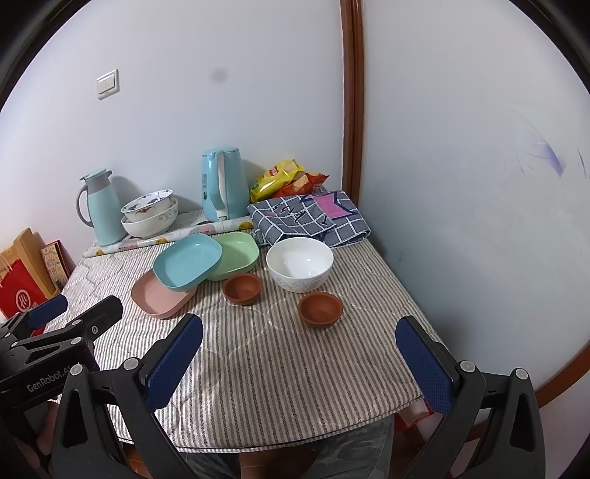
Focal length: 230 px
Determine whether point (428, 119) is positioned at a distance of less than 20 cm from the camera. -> no
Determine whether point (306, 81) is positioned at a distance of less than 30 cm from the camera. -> no
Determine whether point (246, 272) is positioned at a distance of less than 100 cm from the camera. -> yes
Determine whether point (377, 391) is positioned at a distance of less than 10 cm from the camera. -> no
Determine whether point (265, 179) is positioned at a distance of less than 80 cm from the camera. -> yes
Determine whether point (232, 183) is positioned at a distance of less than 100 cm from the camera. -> yes
